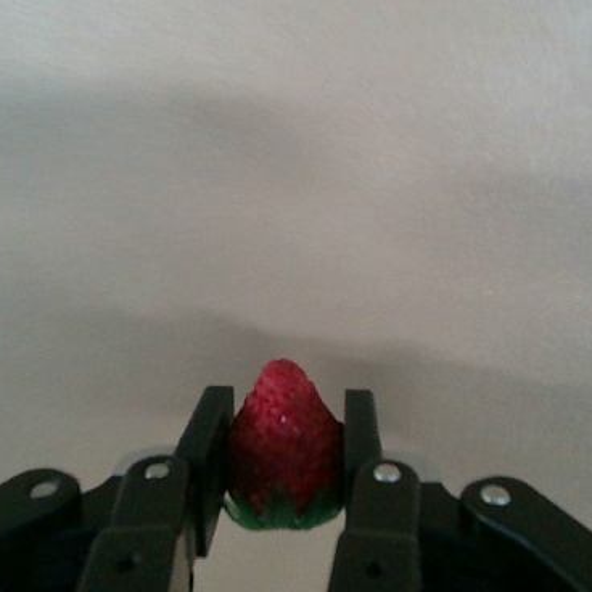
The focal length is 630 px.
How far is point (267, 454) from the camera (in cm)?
13.2
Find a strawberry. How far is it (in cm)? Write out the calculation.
Location: (283, 460)
Edge pixels: (284, 359), (284, 528)
Size in the image = 528 - 359 = 169 px
Physical size ≈ 3.7 cm
Depth = focal length × physical size / size in the image = 630 × 3.7 / 169 = 13.8 cm
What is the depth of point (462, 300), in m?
0.193
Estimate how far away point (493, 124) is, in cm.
18.2
